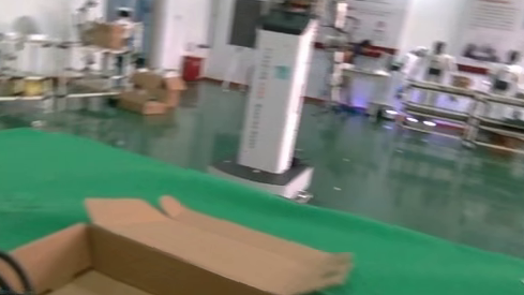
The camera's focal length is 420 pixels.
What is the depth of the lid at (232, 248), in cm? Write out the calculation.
Physical span ≈ 31.0 cm
Endpoints: (86, 202), (340, 283)
Span in pixels = √((340 − 86)² + (283 − 202)²) = 267 px
Depth = focal length × physical span / span in pixels = 420 × 31.0 / 267 = 48.8 cm
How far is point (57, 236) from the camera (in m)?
0.43
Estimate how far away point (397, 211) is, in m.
3.13
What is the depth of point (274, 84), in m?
2.48
